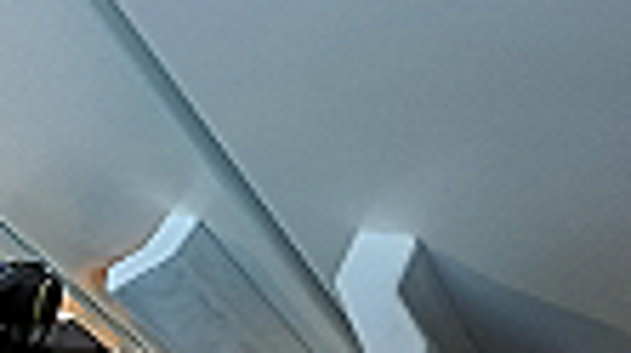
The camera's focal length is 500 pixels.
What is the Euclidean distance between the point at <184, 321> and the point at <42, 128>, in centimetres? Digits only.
7.9
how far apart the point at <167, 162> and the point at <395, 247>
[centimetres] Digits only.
6.2
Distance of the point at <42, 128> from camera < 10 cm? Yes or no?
no
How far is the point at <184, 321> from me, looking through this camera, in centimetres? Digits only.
14.5
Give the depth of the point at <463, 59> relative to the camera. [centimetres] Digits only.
6.8
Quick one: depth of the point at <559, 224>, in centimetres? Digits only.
8.4
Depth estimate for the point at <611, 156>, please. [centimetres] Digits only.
7.0
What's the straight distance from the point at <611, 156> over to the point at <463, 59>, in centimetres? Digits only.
2.2
